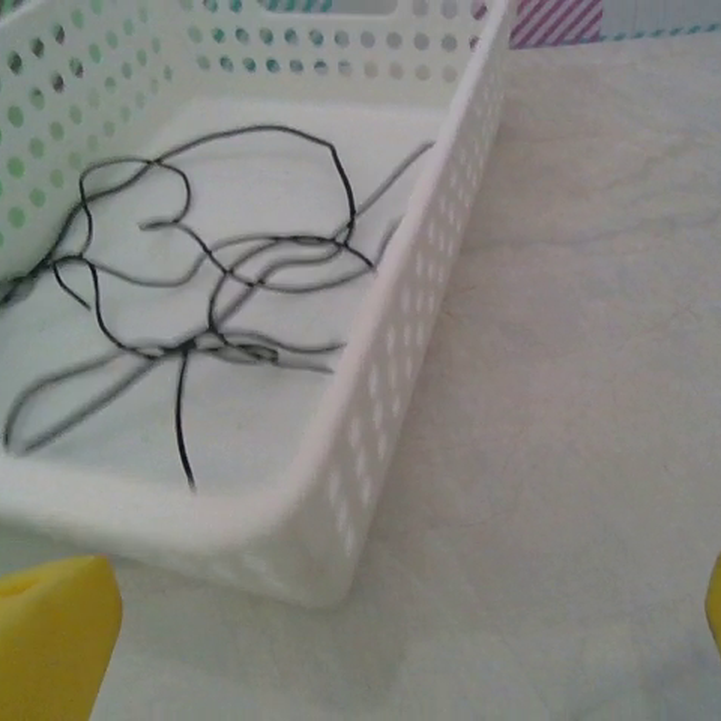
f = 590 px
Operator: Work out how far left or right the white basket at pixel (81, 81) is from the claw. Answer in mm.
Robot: Left 161 mm
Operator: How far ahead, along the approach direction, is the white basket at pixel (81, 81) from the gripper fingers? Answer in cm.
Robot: 25.1 cm
